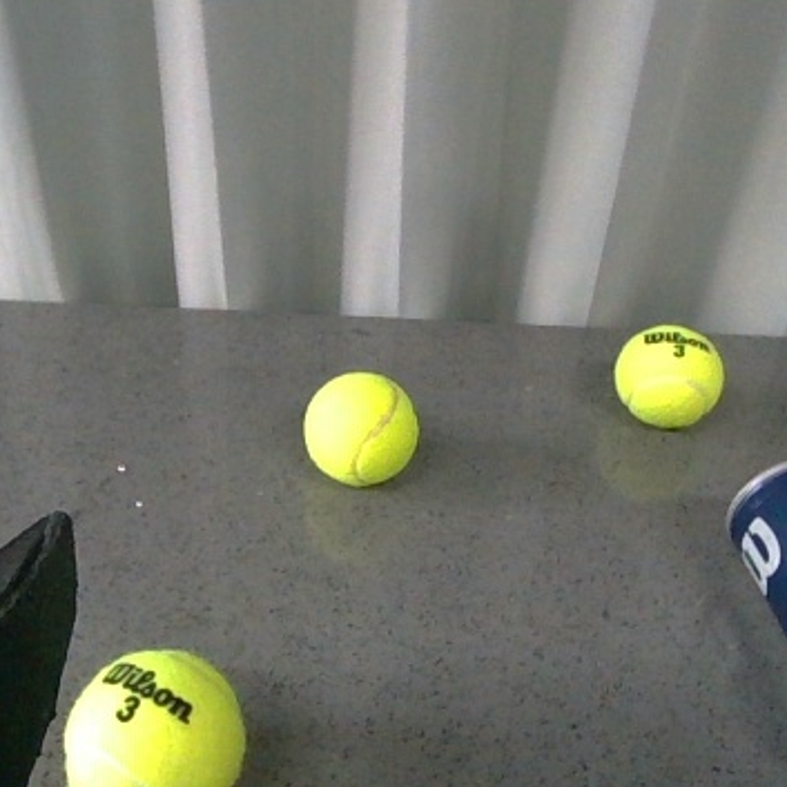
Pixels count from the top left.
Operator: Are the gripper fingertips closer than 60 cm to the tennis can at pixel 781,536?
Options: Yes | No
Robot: Yes
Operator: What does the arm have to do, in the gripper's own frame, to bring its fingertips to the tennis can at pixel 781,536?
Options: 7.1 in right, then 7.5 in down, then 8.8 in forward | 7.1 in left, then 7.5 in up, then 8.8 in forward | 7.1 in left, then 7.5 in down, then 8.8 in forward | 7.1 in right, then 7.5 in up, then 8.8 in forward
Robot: 7.1 in right, then 7.5 in down, then 8.8 in forward
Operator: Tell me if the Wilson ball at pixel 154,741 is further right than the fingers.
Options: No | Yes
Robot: No
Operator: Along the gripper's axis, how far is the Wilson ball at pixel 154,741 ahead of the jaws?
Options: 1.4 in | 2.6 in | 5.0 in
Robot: 5.0 in
